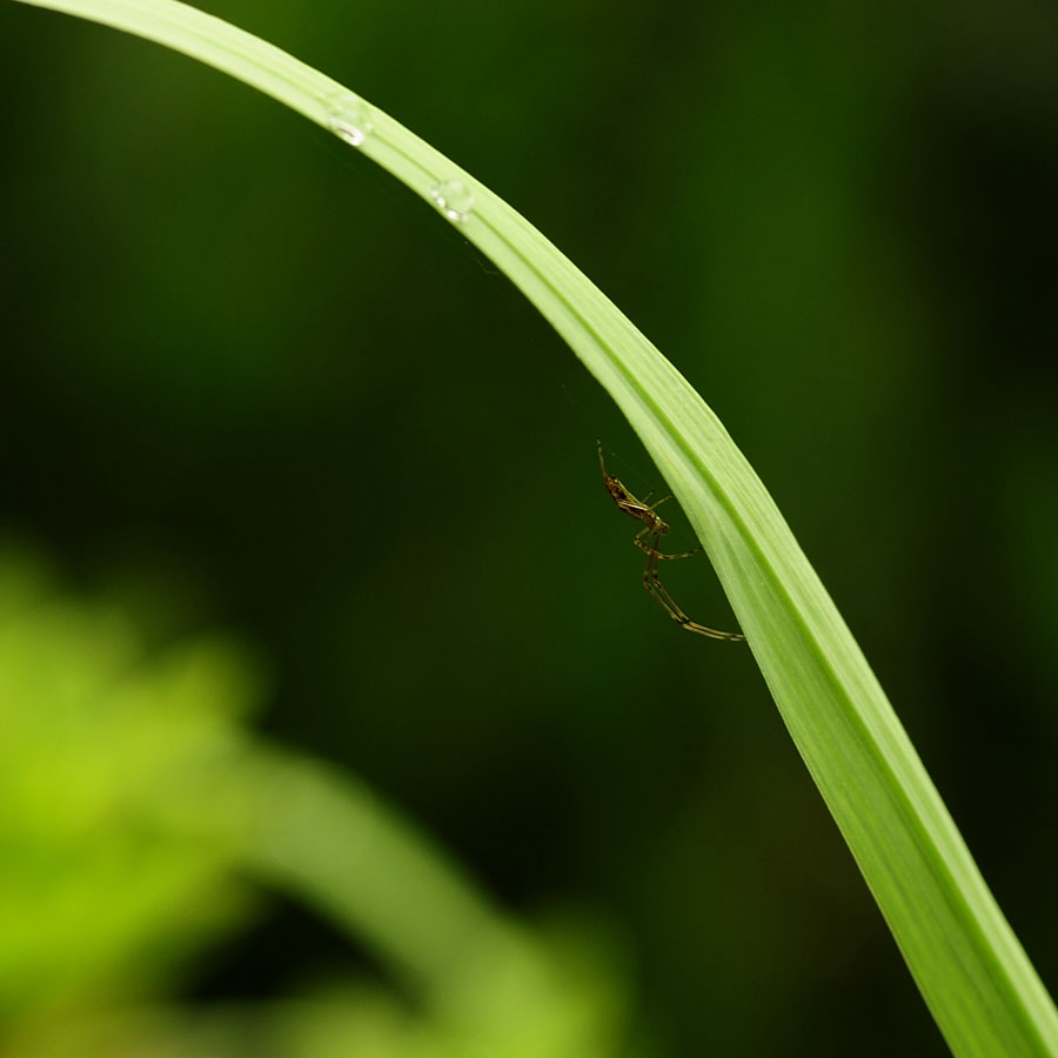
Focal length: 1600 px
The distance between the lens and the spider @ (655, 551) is 13 cm.
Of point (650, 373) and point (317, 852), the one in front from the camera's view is point (650, 373).
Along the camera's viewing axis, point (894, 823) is 7 cm out.
